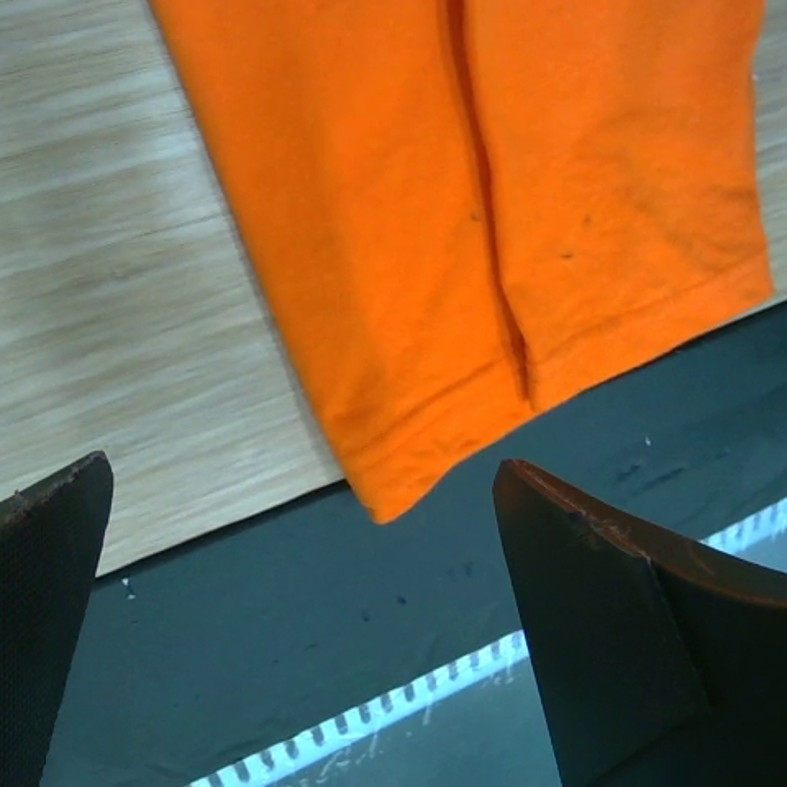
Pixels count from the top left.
Operator: In the approach direction, what's the distance between the fingertips and the orange cloth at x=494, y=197?
Robot: Approximately 0.093 m.
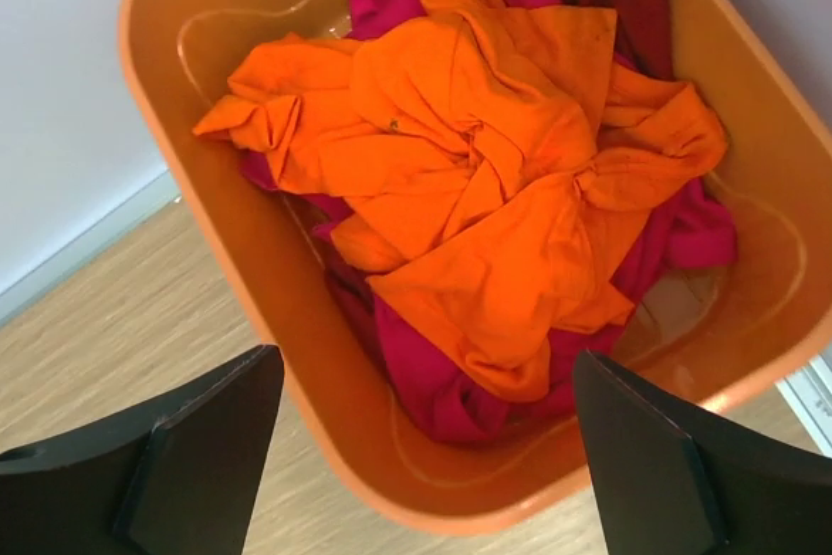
Operator: In the approach direction, what's the distance between the fingertips and the orange cloth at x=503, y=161?
Robot: Approximately 0.161 m.
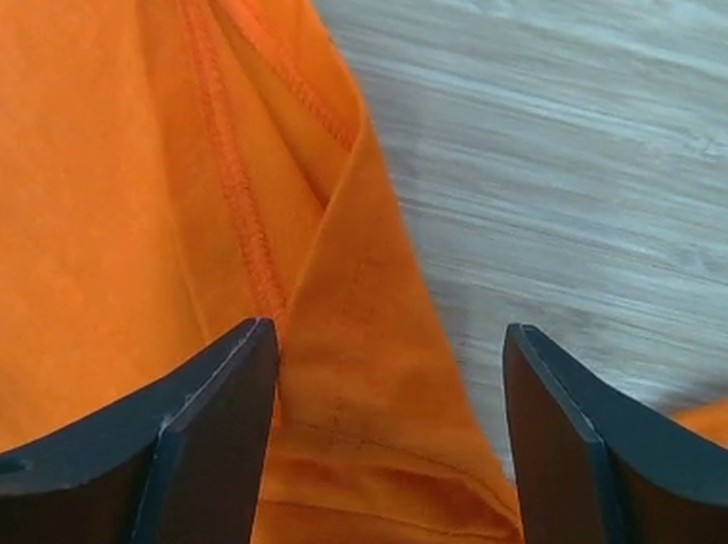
Operator: In the approach direction, what's the distance between the fingertips and the orange cloth at x=134, y=165?
Robot: Approximately 0.048 m.
